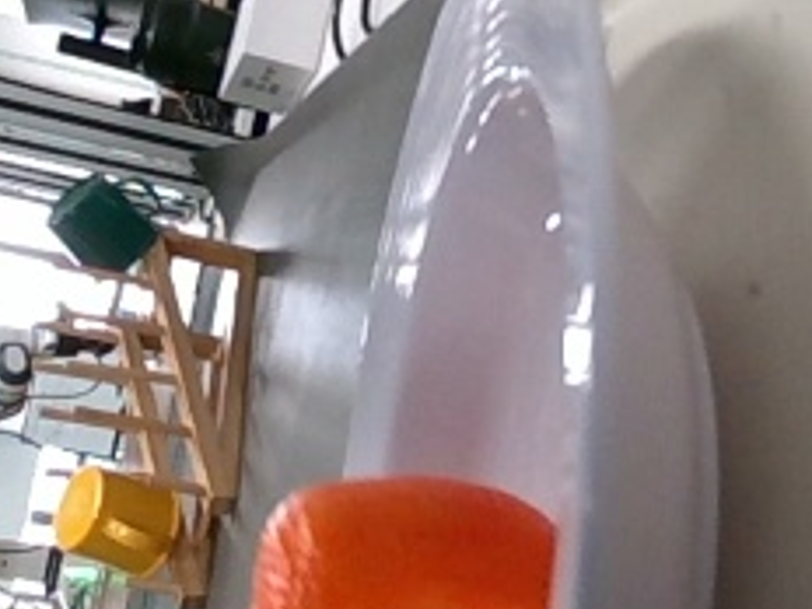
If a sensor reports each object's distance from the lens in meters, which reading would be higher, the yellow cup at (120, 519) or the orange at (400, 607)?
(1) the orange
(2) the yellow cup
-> (2) the yellow cup
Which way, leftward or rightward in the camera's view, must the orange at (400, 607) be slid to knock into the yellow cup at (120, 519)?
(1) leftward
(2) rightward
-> (1) leftward
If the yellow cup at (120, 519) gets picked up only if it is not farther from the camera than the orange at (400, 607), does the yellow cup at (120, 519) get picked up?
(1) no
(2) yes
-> (1) no
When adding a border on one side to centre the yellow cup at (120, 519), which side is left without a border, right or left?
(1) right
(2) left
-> (1) right
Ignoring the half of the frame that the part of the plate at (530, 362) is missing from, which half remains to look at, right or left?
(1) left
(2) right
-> (2) right
